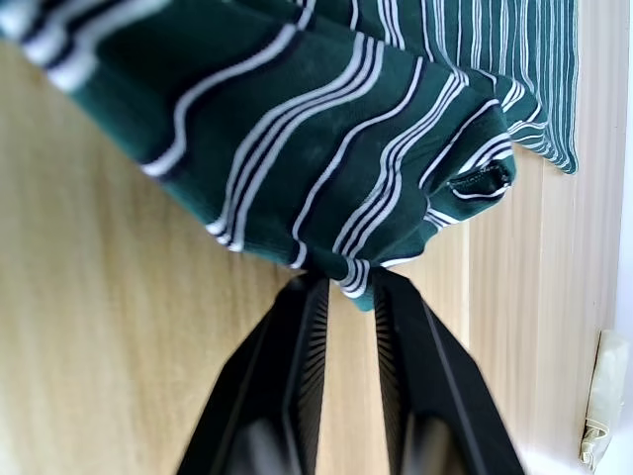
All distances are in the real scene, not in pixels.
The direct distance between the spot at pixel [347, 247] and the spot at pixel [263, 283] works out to 0.032 m.
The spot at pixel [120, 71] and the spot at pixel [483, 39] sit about 0.175 m from each other.
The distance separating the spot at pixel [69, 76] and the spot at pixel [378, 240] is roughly 0.100 m.
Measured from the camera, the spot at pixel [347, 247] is 0.107 m away.
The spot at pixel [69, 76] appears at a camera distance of 0.070 m.
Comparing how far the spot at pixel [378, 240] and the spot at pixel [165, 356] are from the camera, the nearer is the spot at pixel [165, 356].
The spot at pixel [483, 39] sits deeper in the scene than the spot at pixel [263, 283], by 0.057 m.
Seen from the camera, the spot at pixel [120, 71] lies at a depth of 0.074 m.
